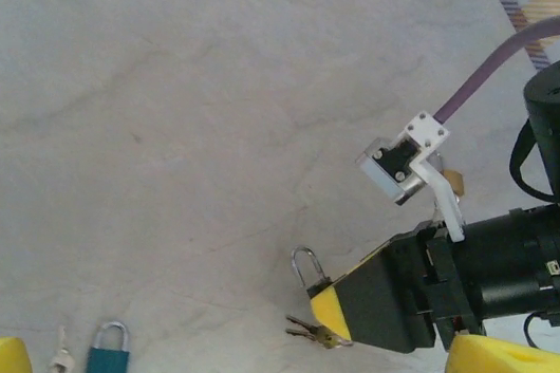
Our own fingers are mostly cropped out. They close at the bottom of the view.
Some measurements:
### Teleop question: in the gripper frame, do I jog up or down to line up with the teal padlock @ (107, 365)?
Down.

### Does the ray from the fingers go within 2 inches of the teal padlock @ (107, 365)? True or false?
False.

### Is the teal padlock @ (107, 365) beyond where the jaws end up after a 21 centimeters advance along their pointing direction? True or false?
False.

